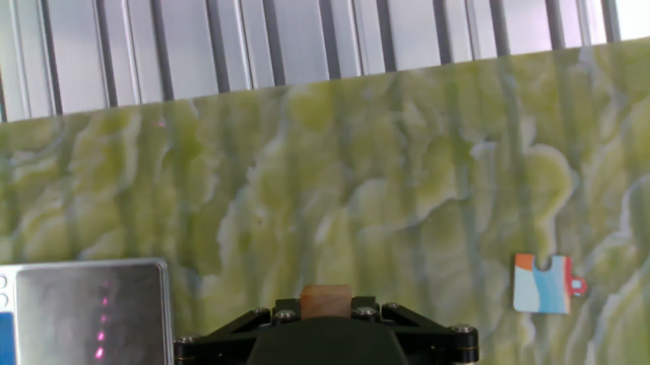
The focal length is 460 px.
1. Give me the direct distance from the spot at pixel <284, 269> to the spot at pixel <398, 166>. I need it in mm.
107 millimetres or so.
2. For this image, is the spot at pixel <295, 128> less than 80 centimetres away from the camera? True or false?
true
